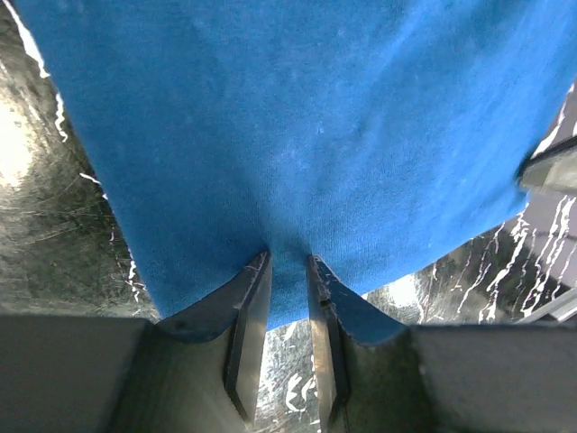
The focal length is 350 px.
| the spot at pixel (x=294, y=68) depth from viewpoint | 11 cm. |
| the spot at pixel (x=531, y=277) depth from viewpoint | 29 cm. |
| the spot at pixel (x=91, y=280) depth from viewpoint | 12 cm. |
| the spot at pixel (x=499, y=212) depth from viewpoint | 21 cm. |
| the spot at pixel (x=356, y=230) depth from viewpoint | 15 cm. |
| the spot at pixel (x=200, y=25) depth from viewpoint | 10 cm. |
